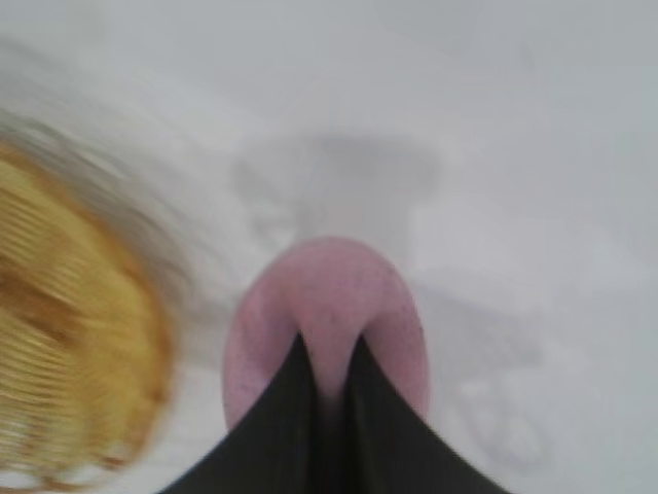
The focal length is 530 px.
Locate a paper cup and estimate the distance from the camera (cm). I can't spot any paper cup.
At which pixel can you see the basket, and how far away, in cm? column 72, row 341, 23.2 centimeters
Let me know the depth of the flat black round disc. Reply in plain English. This image doesn't seem to have a flat black round disc in it.
